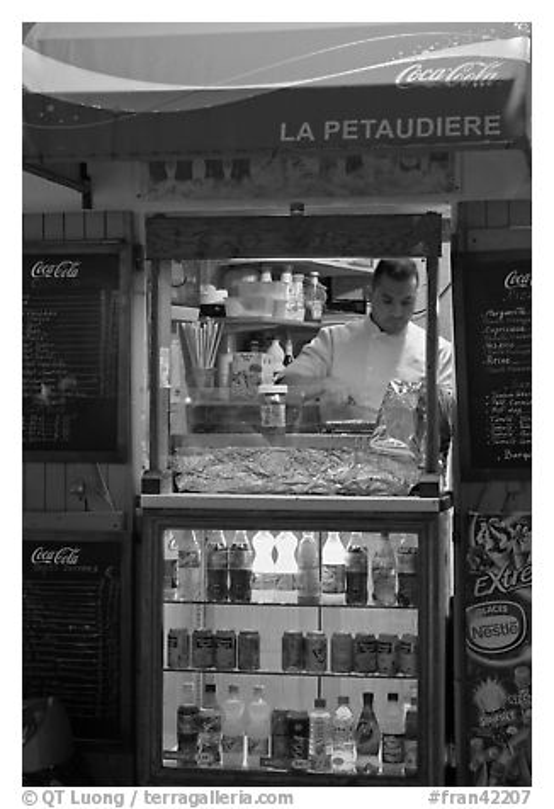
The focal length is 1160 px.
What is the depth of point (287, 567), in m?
4.703
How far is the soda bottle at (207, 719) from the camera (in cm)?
465.6
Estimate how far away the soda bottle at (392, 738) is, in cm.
452.7
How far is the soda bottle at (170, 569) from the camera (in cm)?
468.4
